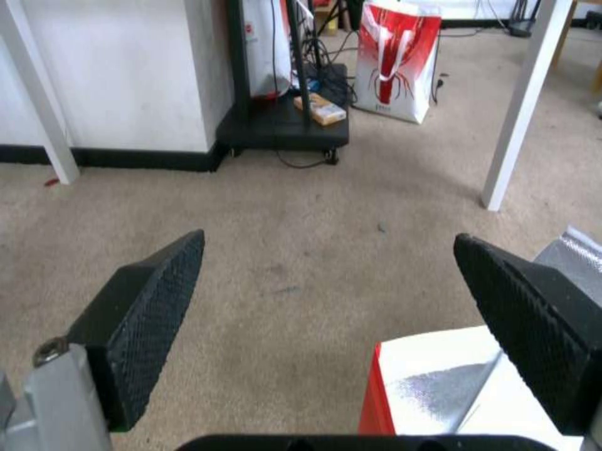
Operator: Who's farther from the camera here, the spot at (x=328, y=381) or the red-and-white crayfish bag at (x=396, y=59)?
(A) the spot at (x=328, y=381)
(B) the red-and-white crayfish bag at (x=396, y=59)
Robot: (B) the red-and-white crayfish bag at (x=396, y=59)
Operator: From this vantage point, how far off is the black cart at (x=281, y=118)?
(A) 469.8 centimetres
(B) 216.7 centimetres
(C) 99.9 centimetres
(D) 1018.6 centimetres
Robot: (C) 99.9 centimetres
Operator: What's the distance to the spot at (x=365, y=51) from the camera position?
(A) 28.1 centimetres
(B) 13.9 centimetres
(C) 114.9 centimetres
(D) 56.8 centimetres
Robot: (C) 114.9 centimetres
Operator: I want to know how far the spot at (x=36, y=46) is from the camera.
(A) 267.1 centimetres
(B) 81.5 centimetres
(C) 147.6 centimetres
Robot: (B) 81.5 centimetres
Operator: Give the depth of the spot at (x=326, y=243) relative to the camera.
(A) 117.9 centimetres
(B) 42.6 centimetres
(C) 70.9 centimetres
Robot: (C) 70.9 centimetres
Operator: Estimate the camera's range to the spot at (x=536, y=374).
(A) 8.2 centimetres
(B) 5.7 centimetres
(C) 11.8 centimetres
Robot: (A) 8.2 centimetres
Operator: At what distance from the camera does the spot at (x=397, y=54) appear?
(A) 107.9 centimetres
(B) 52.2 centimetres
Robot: (A) 107.9 centimetres
